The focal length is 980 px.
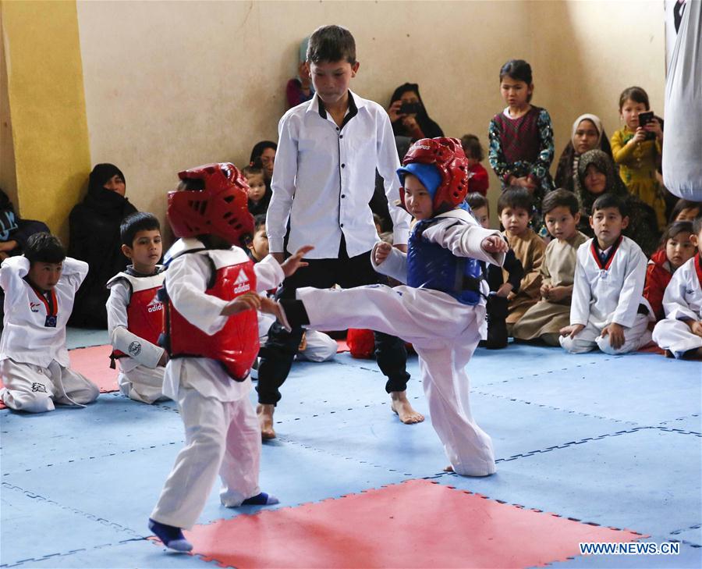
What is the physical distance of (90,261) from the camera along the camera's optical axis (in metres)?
8.55

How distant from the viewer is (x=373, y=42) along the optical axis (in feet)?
33.3

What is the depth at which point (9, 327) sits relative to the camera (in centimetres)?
570

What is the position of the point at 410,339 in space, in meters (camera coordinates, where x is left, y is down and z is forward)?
(-0.24, 0.23, 3.98)

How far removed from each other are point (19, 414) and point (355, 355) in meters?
2.26

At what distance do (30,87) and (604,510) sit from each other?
6650 mm

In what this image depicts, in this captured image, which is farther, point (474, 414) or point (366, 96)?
point (366, 96)

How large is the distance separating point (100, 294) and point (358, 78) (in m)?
3.58

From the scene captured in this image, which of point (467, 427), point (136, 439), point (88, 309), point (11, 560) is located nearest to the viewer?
point (11, 560)

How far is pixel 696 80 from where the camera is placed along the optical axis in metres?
3.07

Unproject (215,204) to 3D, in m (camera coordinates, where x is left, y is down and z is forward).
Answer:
(0.48, -0.29, 3.47)

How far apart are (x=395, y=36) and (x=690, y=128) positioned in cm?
752

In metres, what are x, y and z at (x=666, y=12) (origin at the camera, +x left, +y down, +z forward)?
(-3.03, -2.62, 9.39)

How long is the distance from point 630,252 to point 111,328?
350 cm

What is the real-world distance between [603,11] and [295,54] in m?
3.23

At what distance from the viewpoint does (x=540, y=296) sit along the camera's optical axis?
7.43 meters

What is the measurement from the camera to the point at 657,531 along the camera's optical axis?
3340 millimetres

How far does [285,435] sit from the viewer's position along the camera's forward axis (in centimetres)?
482

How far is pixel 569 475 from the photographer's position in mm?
4008

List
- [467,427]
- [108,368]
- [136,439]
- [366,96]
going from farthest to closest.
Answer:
1. [366,96]
2. [108,368]
3. [136,439]
4. [467,427]

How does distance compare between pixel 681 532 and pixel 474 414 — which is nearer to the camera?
pixel 681 532

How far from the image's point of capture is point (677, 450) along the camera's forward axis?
428 cm

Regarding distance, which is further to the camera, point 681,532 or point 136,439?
point 136,439
